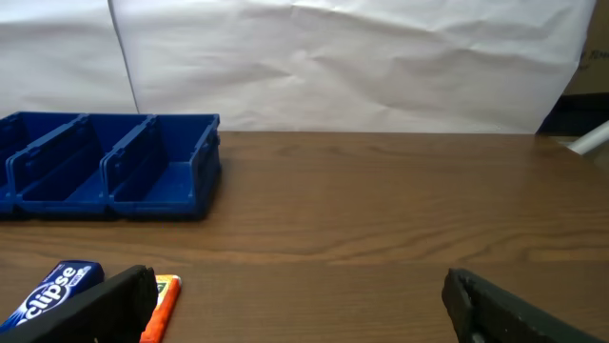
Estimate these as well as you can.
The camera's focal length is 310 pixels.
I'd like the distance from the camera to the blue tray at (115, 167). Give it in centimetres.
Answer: Roughly 34.9 cm
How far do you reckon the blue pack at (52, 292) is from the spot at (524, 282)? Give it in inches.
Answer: Roughly 16.7 in
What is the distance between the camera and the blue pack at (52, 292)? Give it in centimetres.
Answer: Roughly 25.2 cm
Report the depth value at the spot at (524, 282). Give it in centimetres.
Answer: Roughly 30.3 cm
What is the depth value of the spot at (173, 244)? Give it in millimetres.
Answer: Roughly 342 mm
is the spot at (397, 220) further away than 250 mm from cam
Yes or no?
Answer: Yes
